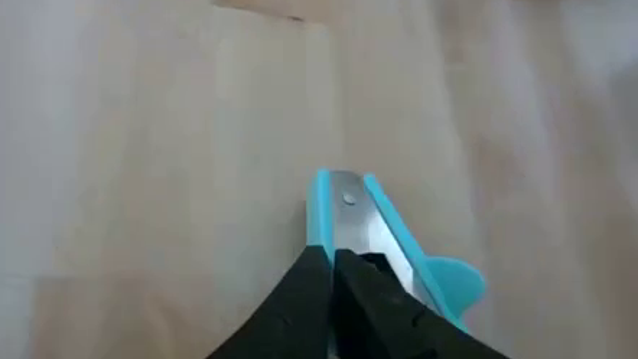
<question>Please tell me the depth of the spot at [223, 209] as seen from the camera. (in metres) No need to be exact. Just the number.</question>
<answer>0.16</answer>
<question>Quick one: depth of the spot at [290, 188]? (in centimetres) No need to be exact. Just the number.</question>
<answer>17</answer>
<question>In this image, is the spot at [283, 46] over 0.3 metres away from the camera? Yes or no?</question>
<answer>no</answer>
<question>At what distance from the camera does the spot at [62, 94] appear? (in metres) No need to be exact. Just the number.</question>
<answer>0.16</answer>
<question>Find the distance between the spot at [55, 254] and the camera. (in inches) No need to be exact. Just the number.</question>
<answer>5</answer>
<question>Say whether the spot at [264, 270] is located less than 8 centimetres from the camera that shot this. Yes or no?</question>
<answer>no</answer>
